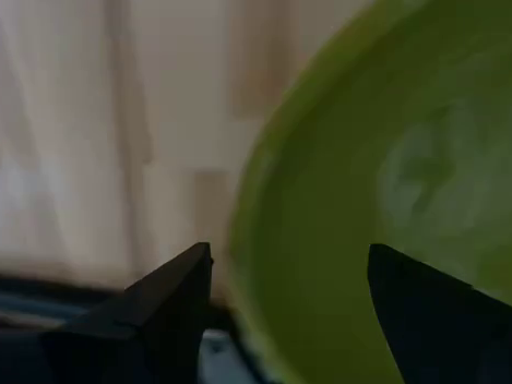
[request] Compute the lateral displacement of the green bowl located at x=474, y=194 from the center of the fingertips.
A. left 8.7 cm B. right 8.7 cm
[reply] B
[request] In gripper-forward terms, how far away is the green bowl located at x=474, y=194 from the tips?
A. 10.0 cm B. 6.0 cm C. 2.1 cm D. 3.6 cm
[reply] B
